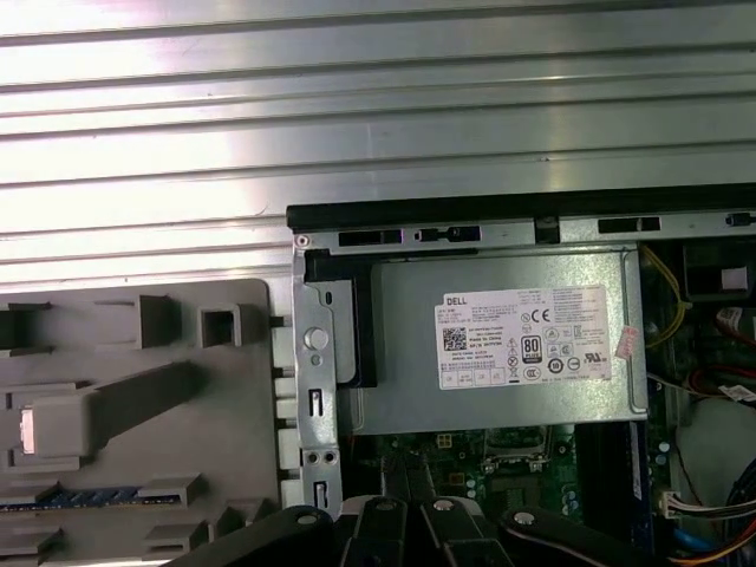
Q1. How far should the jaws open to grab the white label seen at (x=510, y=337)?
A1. In reality, the white label seen at (x=510, y=337) is 4.2 centimeters wide.

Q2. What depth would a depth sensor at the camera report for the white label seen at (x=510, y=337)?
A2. The estimated depth of the white label seen at (x=510, y=337) from the camera is 20.8 centimeters.

